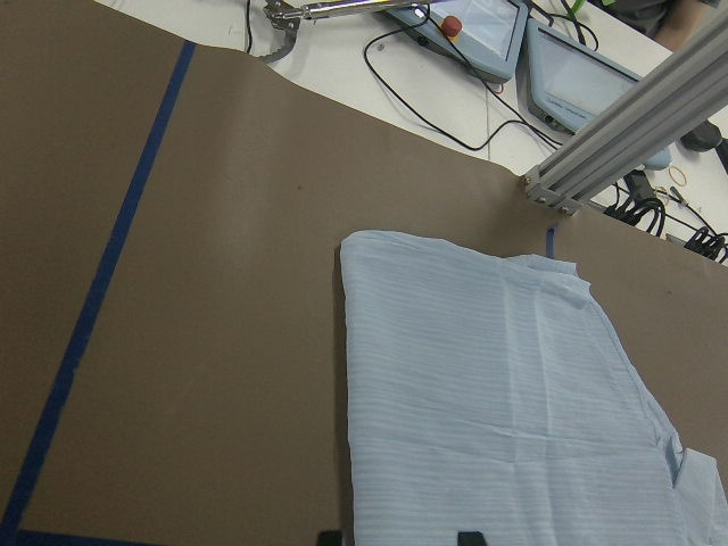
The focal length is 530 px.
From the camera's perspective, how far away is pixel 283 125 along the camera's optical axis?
478mm

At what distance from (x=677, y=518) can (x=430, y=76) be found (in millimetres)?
621

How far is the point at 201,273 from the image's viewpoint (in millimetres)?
386

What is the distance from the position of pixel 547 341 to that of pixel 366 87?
1.351ft

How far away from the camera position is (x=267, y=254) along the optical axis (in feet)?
1.365

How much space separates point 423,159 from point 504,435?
27.6 cm

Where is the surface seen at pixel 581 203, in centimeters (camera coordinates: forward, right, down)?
(57.9, 23.7, -8.0)

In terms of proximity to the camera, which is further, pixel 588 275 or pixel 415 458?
pixel 588 275

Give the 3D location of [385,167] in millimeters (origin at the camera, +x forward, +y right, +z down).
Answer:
(511, 20, -105)

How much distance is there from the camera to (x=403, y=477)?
38.4cm

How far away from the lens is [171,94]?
1.439 ft

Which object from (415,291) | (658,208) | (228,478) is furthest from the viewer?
(658,208)

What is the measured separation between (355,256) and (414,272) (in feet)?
0.189

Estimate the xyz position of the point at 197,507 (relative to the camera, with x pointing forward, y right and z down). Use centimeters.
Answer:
(32.1, -10.2, 14.1)

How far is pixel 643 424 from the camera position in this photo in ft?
1.688

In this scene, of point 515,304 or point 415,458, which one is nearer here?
point 415,458

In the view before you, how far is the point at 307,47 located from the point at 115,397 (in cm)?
52.7

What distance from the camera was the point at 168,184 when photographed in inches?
15.91

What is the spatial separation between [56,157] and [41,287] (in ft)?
0.330

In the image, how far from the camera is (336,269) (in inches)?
17.28

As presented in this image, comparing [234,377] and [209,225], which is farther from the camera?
[209,225]

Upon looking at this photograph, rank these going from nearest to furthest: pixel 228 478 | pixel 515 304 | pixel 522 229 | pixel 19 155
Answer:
pixel 228 478 → pixel 19 155 → pixel 515 304 → pixel 522 229

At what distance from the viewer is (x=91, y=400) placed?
0.321 metres
